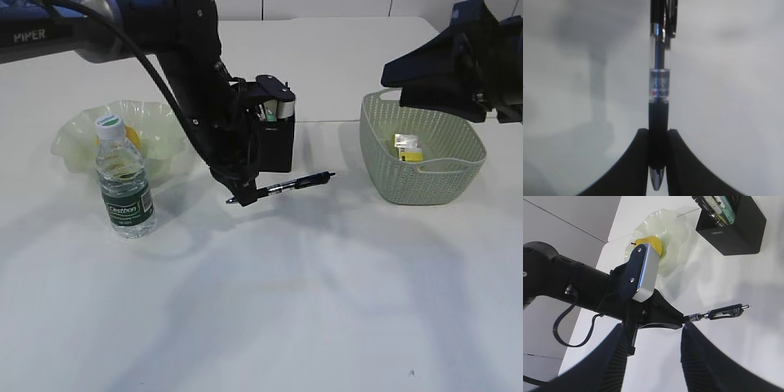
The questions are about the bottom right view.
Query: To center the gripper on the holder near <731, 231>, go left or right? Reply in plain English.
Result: To reach the holder near <731, 231>, the hand has to go right.
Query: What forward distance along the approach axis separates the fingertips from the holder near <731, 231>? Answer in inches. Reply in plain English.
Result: Depth-wise, along the approach, the holder near <731, 231> lies in front of the fingers by 9.0 in.
